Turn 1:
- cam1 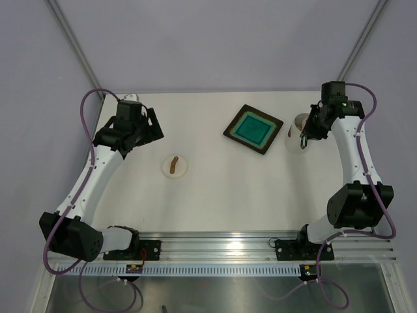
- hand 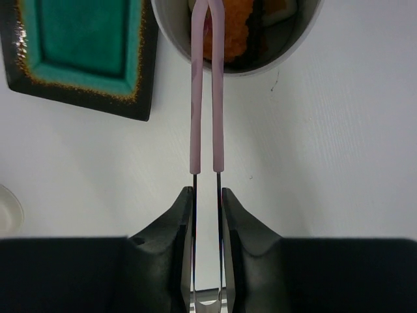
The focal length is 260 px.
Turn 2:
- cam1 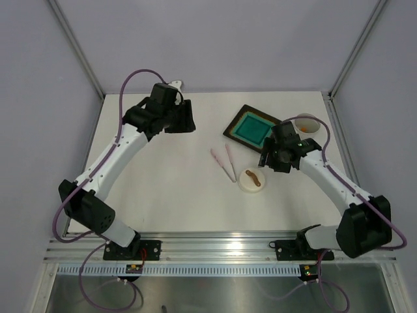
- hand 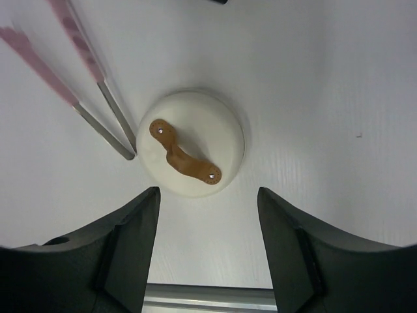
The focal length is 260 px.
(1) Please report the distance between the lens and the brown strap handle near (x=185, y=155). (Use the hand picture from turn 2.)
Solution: 22.8 cm
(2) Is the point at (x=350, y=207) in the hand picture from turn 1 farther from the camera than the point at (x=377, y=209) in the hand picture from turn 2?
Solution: Yes
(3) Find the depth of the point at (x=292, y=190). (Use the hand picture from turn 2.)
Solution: 25.8 cm
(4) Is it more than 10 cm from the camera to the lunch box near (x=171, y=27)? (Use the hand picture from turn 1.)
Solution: Yes
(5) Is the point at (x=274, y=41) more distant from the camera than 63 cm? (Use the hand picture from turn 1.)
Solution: No
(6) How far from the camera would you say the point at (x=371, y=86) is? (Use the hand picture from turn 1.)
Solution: 28.8 cm
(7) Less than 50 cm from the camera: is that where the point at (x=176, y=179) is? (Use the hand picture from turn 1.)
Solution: Yes
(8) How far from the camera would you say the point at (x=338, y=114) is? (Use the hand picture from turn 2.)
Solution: 22.1 cm
